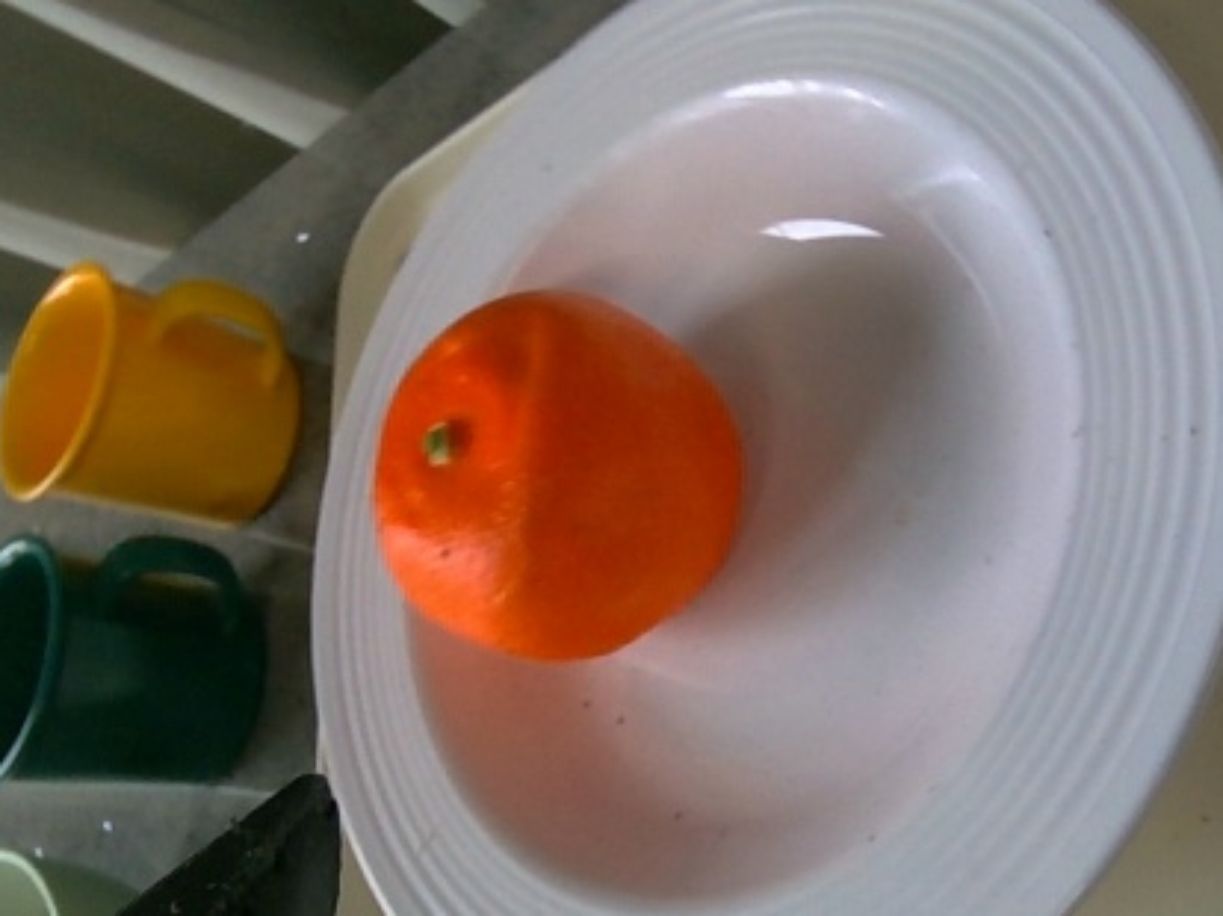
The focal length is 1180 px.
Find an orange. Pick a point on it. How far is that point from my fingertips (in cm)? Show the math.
Where the fingertips would meet: at (821, 815), depth ≈ 10.0 cm
Orange: at (562, 456), depth ≈ 21.2 cm
Ahead = object depth - fingertip depth = 21.2 - 10.0 = 11.2 cm
Right of the fingertips ≈ -3.8 cm
Down from the fingertips ≈ -4.0 cm
Straight-line distance = √(ahead² + right² + down²) = √(11.2² + (-3.8)² + (-4.0)²) = 12.5 cm
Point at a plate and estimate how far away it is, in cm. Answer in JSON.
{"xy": [884, 166], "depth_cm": 22.9}
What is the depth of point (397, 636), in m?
0.271
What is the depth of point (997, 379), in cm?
21.7
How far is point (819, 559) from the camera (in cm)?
23.9
